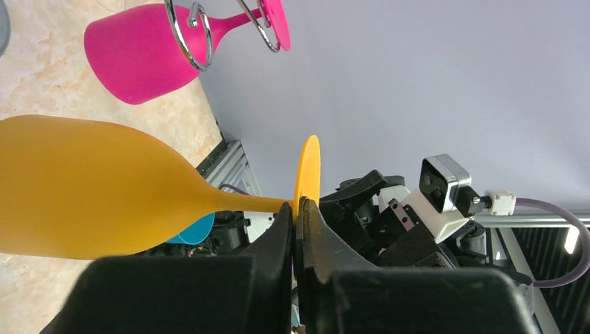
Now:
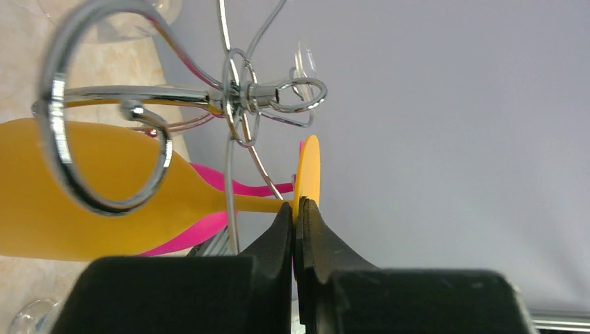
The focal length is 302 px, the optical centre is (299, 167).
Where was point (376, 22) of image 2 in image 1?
out of view
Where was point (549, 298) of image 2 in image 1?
[565, 197]
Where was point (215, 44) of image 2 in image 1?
out of view
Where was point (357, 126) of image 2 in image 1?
[359, 22]
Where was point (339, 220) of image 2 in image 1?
[346, 128]
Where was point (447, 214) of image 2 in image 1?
[457, 113]
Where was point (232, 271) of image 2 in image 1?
on the gripper
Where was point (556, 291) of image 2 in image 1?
[573, 188]
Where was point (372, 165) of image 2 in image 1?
[376, 65]
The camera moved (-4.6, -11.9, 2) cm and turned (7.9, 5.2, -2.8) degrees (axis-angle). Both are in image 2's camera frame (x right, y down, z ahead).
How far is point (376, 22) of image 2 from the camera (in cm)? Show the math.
Match in image 1: out of view, so can't triangulate
Depth by eye: about 55.3 cm
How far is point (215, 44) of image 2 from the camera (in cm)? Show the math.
Match in image 1: out of view, so can't triangulate
Depth by eye: about 62.4 cm
